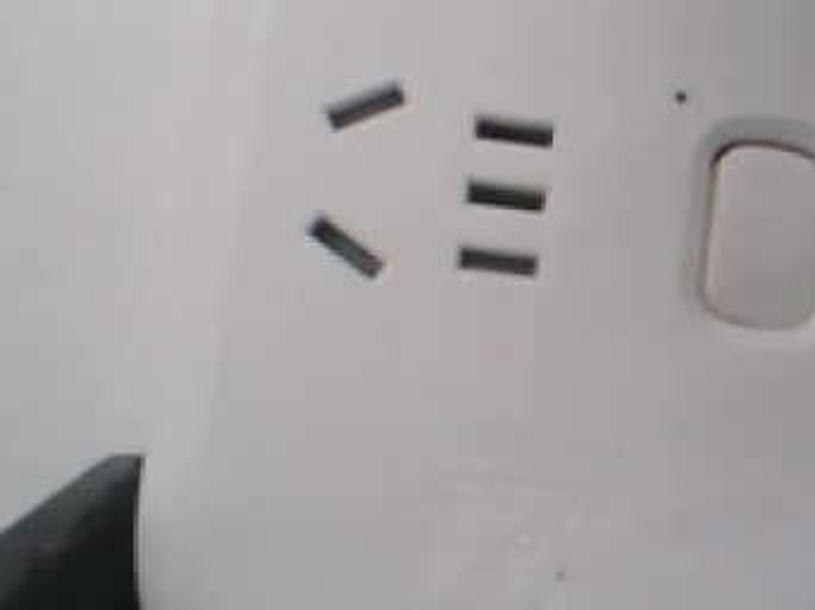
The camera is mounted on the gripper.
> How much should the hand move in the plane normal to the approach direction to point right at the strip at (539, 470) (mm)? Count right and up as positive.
1, 18
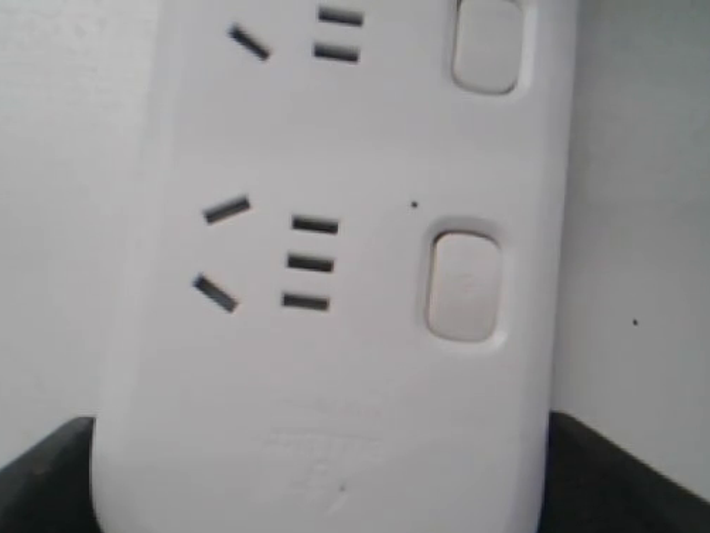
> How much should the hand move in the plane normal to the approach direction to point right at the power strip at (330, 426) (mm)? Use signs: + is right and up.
1, 19
